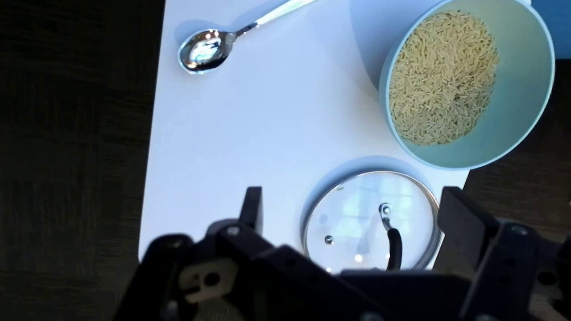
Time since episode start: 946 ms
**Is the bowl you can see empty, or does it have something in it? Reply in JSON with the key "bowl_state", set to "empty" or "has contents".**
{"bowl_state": "has contents"}

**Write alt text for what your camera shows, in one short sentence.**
A spoon, a round glass lid and a bowl of rice-like grains on a tabletop, with dark gripper fingers in the foreground.

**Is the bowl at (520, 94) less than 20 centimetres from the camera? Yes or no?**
No.

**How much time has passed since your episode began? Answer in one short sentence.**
946 ms have passed since the episode began.

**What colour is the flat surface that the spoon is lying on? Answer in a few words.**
White

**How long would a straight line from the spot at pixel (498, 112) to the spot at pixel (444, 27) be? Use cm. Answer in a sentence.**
It's about 10.3 centimetres.

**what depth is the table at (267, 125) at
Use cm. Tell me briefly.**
Maybe 34.5 centimetres.

